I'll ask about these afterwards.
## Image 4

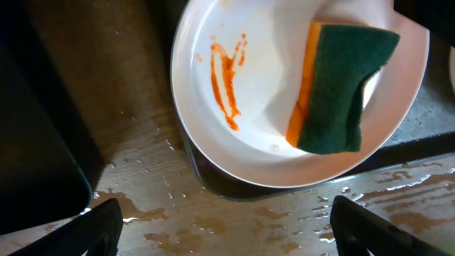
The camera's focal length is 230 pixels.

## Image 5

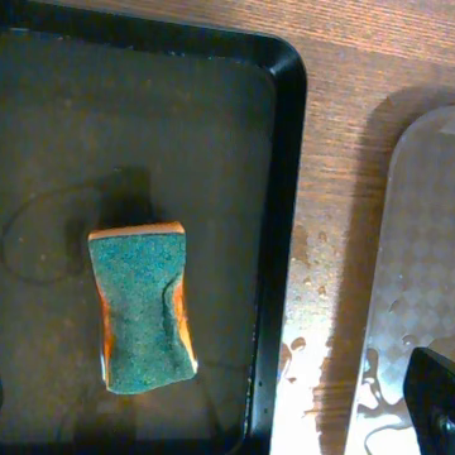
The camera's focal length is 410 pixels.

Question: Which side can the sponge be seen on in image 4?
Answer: right

